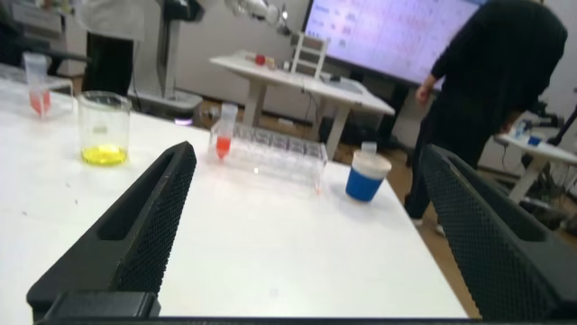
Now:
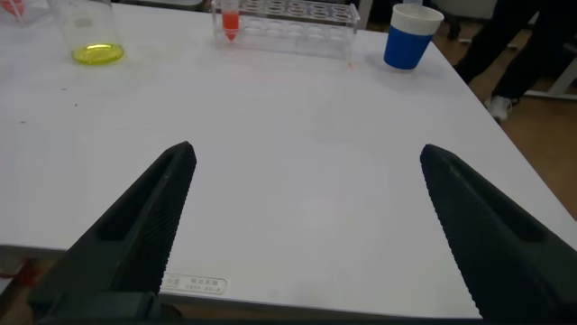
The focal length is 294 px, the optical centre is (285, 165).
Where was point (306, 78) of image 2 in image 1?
[279, 200]
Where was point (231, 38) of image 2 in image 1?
[221, 157]
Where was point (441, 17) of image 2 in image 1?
[389, 167]
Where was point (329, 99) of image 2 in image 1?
[297, 222]
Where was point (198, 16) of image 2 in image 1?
[198, 134]
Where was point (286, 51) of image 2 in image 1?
[265, 174]
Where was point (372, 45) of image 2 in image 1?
[337, 176]
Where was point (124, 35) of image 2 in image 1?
[129, 141]
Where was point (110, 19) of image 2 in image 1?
[125, 132]
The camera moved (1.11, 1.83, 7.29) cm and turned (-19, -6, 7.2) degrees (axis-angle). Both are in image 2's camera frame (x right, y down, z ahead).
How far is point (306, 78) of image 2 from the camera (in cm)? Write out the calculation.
Match in image 1: (279, 200)
Lens distortion: small
Without the rotation = (279, 200) rotated by (19, 6, -7.2) degrees = (308, 100)
Disparity in y = 100 - 78 = 22 px
Pixels from centre = 100 - 165 = -65 px
Depth = (focal length * move down - pixels from centre * move ahead) / disparity = (294 * 1.83 - (-65) * 7.29) / 22 = (538.02 - (-473.85)) / 22 = 1011.87 / 22 = 46.0 cm
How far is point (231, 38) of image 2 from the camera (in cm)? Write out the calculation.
Match in image 1: (221, 157)
Lens distortion: small
Without the rotation = (221, 157) rotated by (19, 6, -7.2) degrees = (243, 63)
Disparity in y = 63 - 38 = 25 px
Pixels from centre = 63 - 165 = -102 px
Depth = (focal length * move down - pixels from centre * move ahead) / disparity = (294 * 1.83 - (-102) * 7.29) / 25 = (538.02 - (-743.58)) / 25 = 1281.6 / 25 = 51.3 cm
